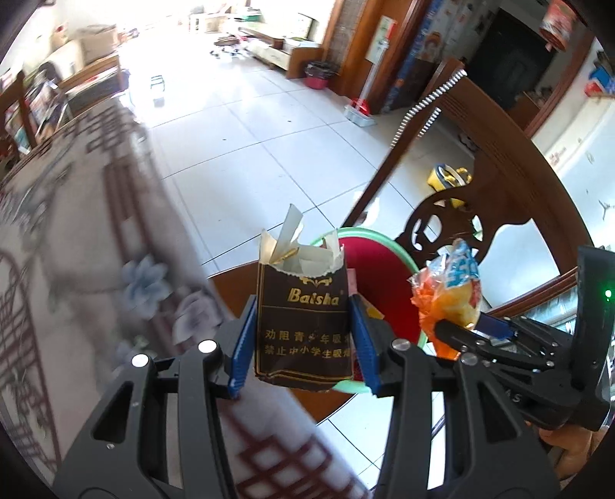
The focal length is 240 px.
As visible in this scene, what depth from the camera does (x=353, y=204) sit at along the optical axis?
133.8 centimetres

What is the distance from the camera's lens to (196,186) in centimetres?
116.2

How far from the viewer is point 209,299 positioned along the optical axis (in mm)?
212

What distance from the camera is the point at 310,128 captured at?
63.79 inches

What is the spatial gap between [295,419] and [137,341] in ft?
0.539

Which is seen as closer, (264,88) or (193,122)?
(193,122)

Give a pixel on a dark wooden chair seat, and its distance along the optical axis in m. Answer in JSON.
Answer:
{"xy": [235, 280], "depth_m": 0.558}

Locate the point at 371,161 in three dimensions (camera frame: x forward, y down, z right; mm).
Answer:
(1577, -568, 463)

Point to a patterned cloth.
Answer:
[77, 246]

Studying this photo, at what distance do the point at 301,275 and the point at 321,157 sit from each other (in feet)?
4.883

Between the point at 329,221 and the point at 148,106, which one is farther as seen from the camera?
the point at 148,106

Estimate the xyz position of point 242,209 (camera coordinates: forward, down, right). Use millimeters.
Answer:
(1158, -158, -320)

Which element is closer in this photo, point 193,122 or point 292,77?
point 193,122

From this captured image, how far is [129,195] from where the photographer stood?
0.762 feet

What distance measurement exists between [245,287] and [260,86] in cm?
204.9

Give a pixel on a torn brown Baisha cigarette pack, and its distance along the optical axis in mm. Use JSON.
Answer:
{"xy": [304, 319], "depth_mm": 103}

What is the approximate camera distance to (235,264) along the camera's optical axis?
3.316 ft

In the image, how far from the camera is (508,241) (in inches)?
39.21

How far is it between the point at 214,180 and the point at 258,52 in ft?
6.737

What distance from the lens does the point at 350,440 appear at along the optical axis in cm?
72.6
